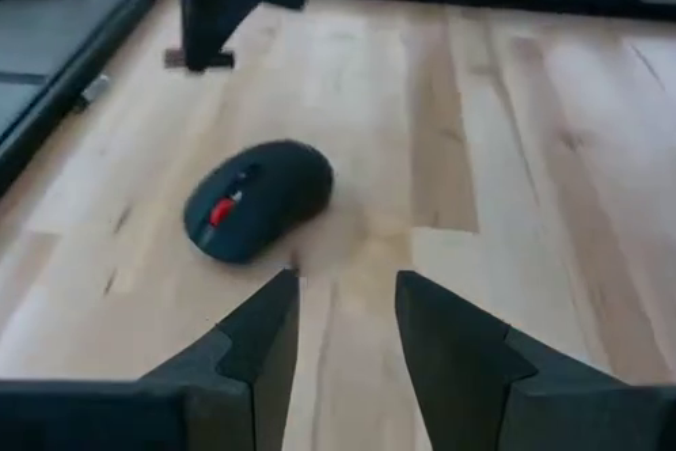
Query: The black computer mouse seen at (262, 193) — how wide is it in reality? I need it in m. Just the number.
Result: 0.057
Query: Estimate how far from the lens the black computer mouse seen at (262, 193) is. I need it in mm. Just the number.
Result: 257
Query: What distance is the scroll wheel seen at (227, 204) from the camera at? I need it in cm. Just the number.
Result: 25.4
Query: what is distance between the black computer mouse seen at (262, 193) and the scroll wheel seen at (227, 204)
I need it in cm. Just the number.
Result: 2.1
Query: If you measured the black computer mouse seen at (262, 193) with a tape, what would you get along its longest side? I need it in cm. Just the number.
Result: 9.5
